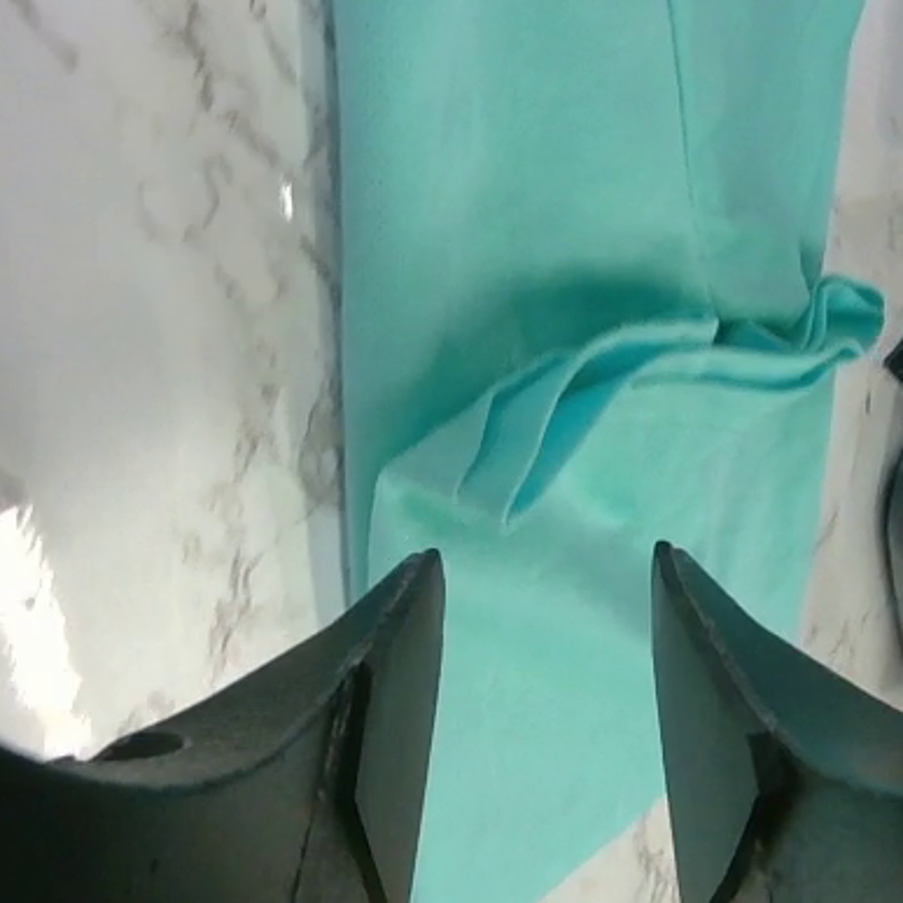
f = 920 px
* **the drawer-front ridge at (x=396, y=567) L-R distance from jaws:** not in view
